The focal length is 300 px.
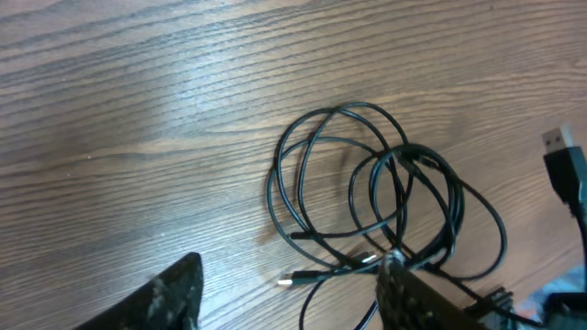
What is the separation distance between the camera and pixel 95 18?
0.709 ft

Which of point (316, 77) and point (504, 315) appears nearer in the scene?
point (316, 77)

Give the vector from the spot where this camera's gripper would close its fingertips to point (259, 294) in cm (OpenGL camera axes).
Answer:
(-3.7, -10.6, -22.6)

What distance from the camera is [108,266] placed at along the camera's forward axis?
0.25 metres

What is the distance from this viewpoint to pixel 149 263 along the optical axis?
26.7 cm

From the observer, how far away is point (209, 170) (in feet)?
0.89

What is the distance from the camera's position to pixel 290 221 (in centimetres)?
31.9

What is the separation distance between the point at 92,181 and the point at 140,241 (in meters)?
0.07

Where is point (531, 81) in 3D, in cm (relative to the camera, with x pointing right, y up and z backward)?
(35.4, 12.7, -44.1)

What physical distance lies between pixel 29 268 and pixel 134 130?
13.3cm

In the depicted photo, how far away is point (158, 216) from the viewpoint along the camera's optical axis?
262mm

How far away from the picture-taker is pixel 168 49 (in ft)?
0.78

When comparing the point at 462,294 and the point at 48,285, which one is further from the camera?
the point at 462,294

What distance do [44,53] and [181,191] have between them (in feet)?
0.46

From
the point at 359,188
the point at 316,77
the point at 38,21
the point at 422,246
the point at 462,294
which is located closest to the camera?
the point at 38,21

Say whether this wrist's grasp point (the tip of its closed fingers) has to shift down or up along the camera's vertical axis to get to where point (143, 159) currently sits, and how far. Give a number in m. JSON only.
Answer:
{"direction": "up", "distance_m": 0.039}

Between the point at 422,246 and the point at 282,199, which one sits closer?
the point at 282,199

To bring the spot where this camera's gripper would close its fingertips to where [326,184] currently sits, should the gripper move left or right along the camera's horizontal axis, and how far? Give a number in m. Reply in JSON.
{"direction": "right", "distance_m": 0.035}

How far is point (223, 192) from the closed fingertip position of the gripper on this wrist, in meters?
0.20

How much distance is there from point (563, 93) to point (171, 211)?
0.61 meters

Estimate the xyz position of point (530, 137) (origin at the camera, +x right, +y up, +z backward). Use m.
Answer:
(0.376, 0.044, -0.470)

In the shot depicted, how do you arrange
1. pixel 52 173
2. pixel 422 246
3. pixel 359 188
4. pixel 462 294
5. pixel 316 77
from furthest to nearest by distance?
pixel 462 294, pixel 422 246, pixel 359 188, pixel 316 77, pixel 52 173

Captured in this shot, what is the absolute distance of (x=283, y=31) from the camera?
10.80 inches

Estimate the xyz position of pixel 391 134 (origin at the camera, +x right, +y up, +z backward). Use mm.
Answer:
(114, 37, -351)

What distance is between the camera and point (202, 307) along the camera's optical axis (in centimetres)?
29.8

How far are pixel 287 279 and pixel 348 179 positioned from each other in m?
0.13

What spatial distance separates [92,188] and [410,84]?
337 millimetres
